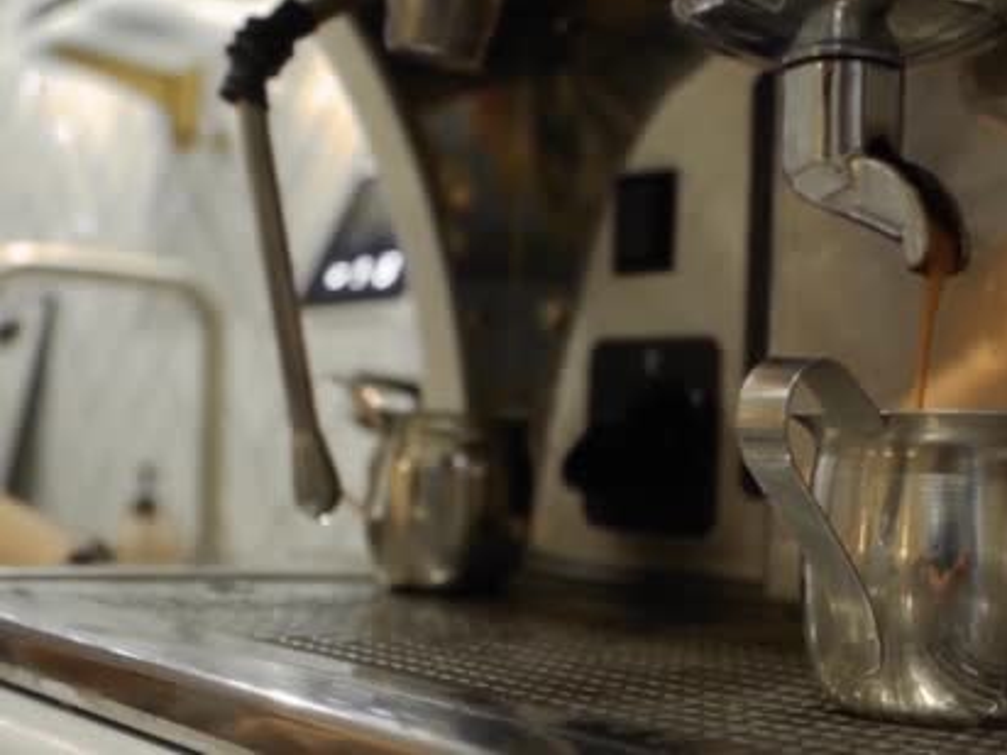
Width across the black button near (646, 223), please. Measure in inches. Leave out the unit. 0.8
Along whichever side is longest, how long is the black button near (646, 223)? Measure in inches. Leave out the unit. 1.3
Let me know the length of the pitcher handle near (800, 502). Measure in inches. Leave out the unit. 2.5
